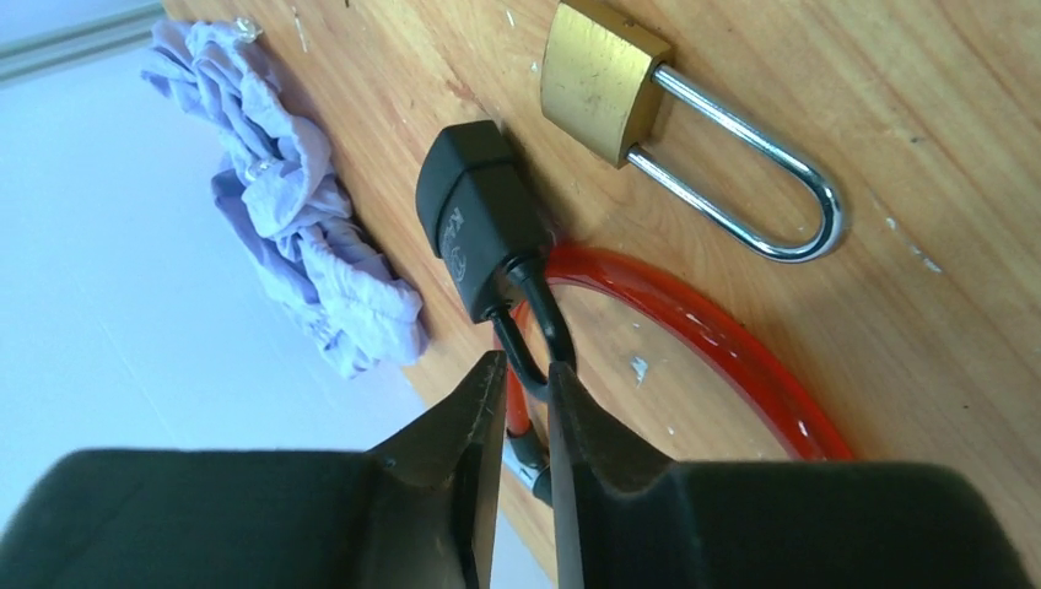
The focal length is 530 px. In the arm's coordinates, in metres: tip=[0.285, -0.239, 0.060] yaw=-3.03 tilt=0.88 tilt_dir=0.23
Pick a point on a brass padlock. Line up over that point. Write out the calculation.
Brass padlock: pixel (609, 73)
Spot straight below the gripper: (560, 342)
Offset right in the picture ≈ -0.013 m (measured parallel to the ground, though from here the point appears right of the landing spot)
Offset up in the picture ≈ 0.070 m
Picture right, in the arm's axes = (cos(yaw), sin(yaw)) = (cos(-3.03), sin(-3.03)) = (-0.994, -0.111)
Picture up, in the arm's axes = (-sin(yaw), cos(yaw)) = (0.111, -0.994)
Move = offset right × picture right + offset up × picture up = -0.013 × (-0.994, -0.111) + 0.070 × (0.111, -0.994) = (0.021, -0.068) m
Goal = tip + move = (0.285, -0.239) + (0.021, -0.068) = (0.306, -0.307) m
Length of the move = √(0.021² + (-0.068)²) = 0.071 m
Lined up before the move (within 0.02 m)? 0.071 ≥ 0.02, so no
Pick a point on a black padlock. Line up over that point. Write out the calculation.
Black padlock: pixel (489, 236)
Spot straight below the gripper: (560, 342)
Offset right in the picture ≈ -0.035 m
Offset up in the picture ≈ 0.014 m
Picture right, in the arm's axes = (cos(yaw), sin(yaw)) = (cos(-3.03), sin(-3.03)) = (-0.994, -0.111)
Picture up, in the arm's axes = (-sin(yaw), cos(yaw)) = (0.111, -0.994)
Move = offset right × picture right + offset up × picture up = -0.035 × (-0.994, -0.111) + 0.014 × (0.111, -0.994) = (0.036, -0.010) m
Goal = tip + move = (0.285, -0.239) + (0.036, -0.010) = (0.321, -0.249) m
Length of the move = √(0.036² + (-0.010)²) = 0.037 m
Lined up before the move (within 0.02 m)? 0.037 ≥ 0.02, so no
